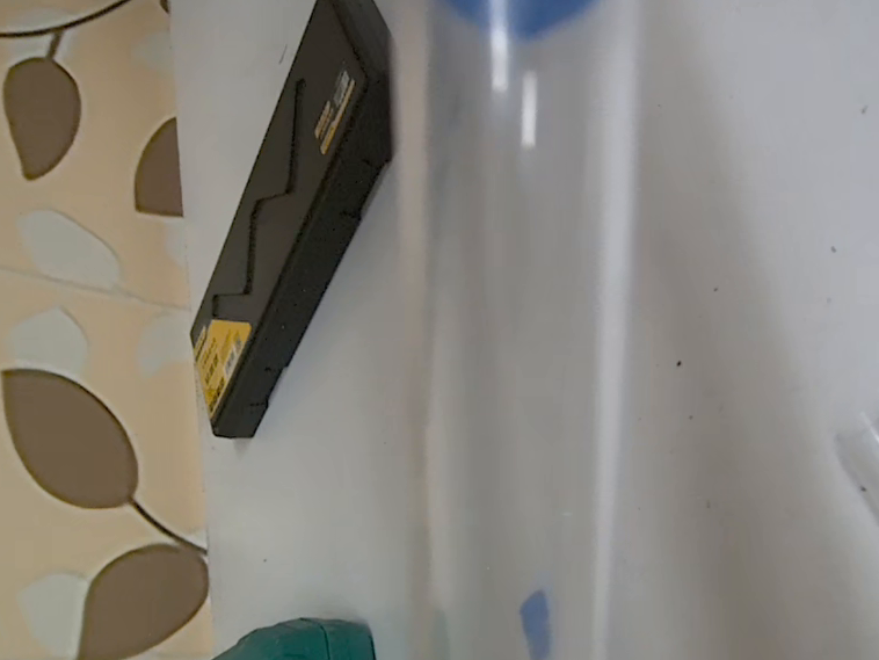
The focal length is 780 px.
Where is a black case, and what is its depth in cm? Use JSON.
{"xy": [326, 145], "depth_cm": 37.5}
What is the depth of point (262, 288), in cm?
43.2
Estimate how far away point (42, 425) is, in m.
0.547
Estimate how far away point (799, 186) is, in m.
0.212
